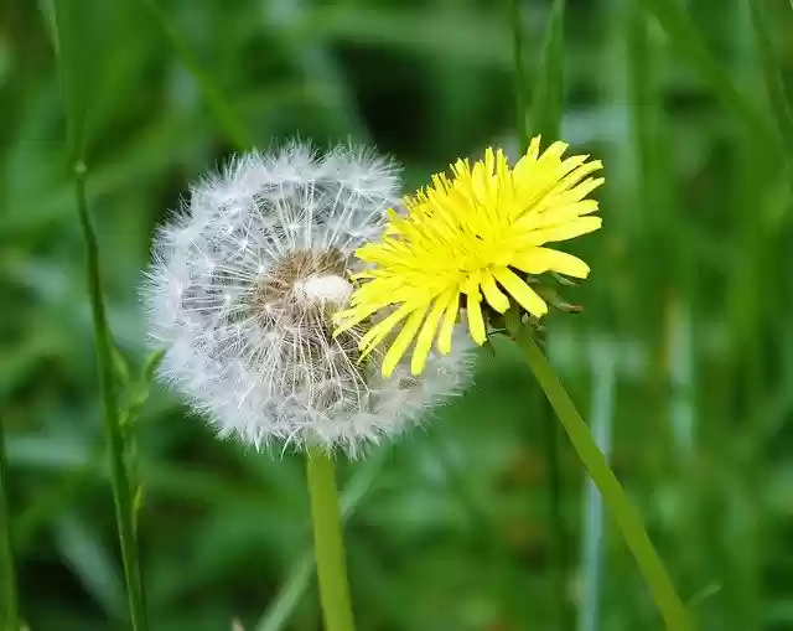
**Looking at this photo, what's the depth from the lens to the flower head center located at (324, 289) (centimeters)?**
26.1 centimeters

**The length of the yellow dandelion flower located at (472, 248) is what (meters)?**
0.041 meters

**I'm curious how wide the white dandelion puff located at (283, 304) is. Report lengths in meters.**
0.045 meters

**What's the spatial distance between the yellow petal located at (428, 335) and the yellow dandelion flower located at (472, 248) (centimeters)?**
1.3 centimeters

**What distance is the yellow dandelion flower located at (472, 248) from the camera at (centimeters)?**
23.7 centimeters

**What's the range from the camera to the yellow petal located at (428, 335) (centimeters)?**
23.7 centimeters

